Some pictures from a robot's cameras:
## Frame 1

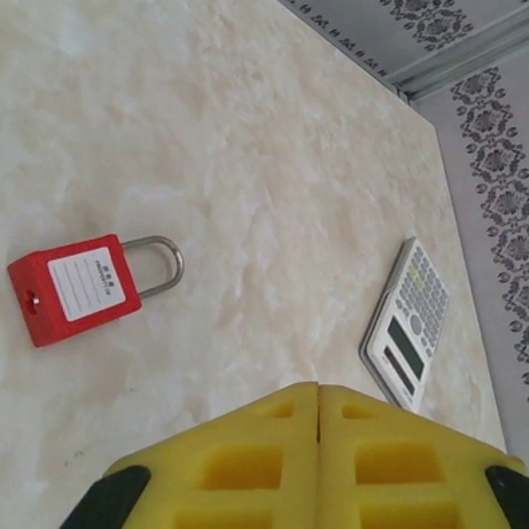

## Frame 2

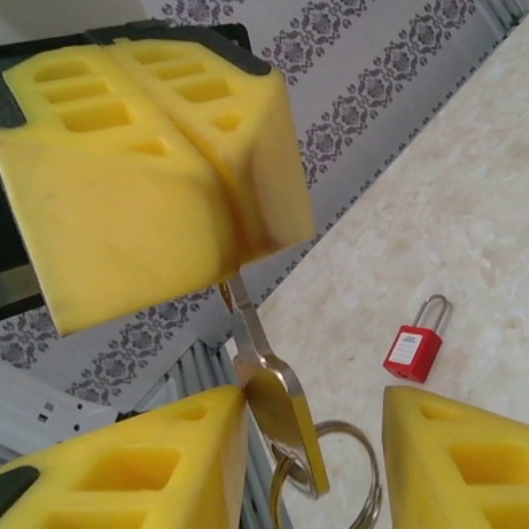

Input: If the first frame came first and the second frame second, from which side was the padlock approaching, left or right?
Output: left
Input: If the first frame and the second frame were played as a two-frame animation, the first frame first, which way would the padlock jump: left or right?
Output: right
